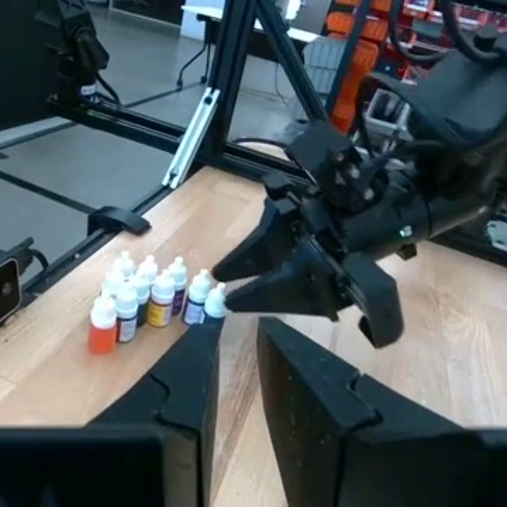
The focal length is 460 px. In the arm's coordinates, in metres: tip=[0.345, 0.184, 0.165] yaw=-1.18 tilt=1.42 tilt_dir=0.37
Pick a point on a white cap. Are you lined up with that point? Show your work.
White cap: at (124, 265)
Spot straight below the gripper: below the picture
Offset right in the picture ≈ -0.046 m
Offset up in the picture ≈ 0.214 m
Picture right, in the arm's axes = (cos(yaw), sin(yaw)) = (cos(-1.18), sin(-1.18)) = (0.381, -0.925)
Picture up, in the arm's axes = (-sin(yaw), cos(yaw)) = (0.925, 0.381)
Move = offset right × picture right + offset up × picture up = -0.046 × (0.381, -0.925) + 0.214 × (0.925, 0.381) = (0.180, 0.124) m
Target = tip + move = (0.345, 0.184) + (0.180, 0.124) = (0.525, 0.308) m
Length of the move = √(0.180² + 0.124²) = 0.219 m
Lined up (within 0.02 m)? 0.219 ≥ 0.02, so no
